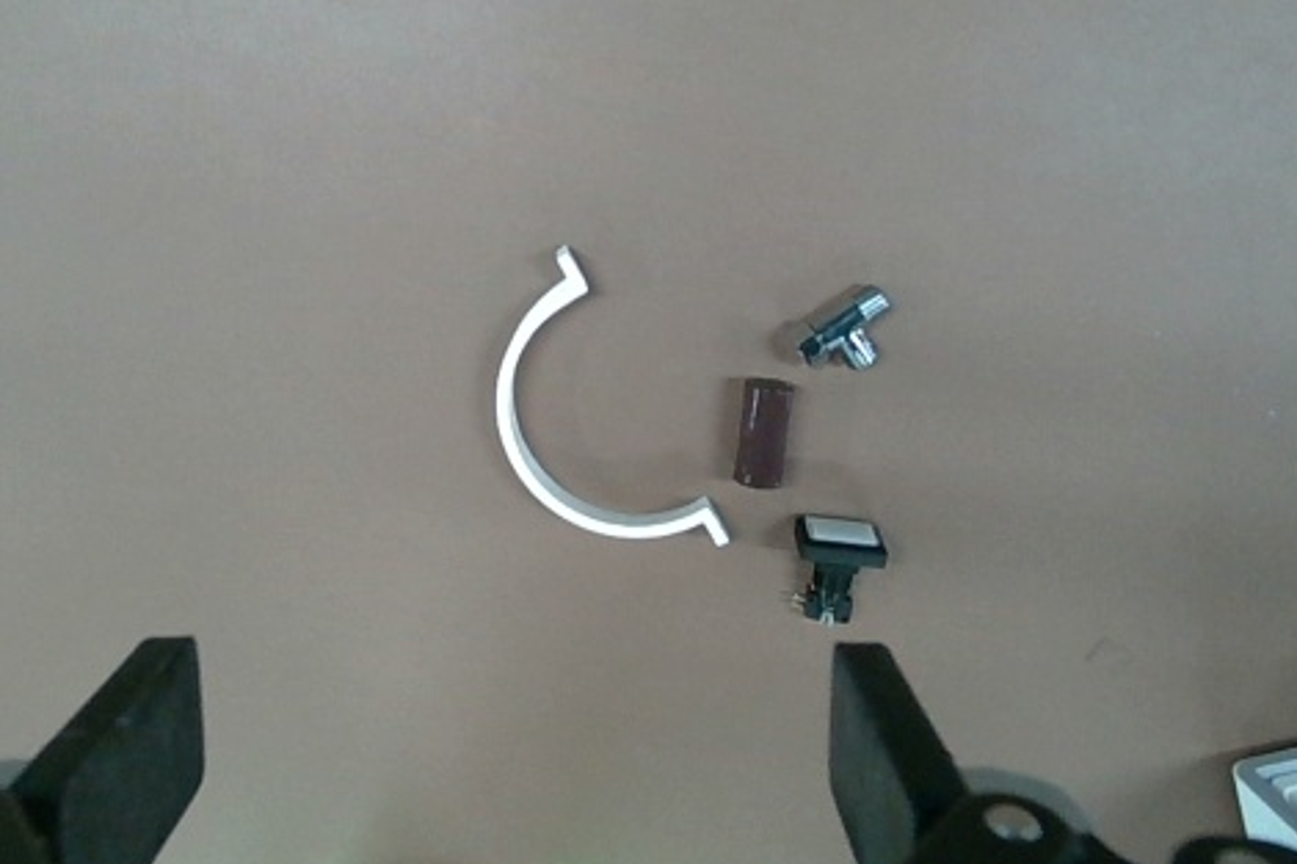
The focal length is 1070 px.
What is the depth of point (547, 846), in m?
0.693
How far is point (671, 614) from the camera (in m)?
0.667
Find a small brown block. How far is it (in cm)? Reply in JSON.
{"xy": [763, 429], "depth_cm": 62.4}
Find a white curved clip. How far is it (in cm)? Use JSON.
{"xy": [545, 487], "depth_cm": 63.9}
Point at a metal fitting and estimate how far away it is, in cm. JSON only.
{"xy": [843, 329], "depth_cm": 61.8}
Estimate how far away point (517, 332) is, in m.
0.630
